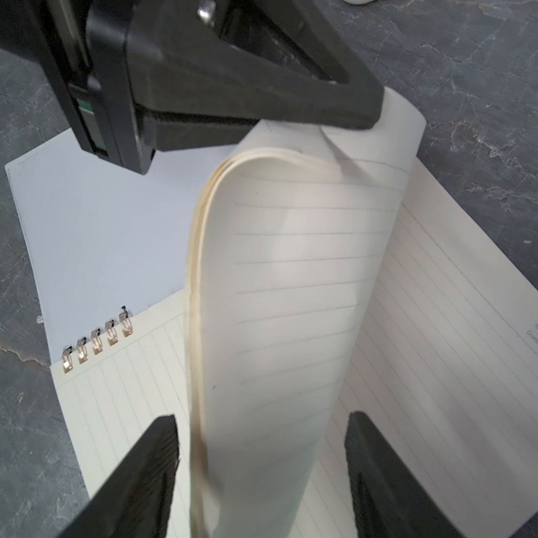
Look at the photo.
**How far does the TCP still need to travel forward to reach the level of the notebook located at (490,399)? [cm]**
6.1

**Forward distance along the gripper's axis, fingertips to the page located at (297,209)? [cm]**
3.1

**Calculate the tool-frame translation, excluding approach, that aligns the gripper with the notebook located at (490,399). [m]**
right by 0.121; down by 0.051

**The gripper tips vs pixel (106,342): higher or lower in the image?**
lower

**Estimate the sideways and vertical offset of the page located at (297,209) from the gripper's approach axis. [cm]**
right by 1.1; up by 5.7

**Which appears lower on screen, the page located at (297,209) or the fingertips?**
the fingertips

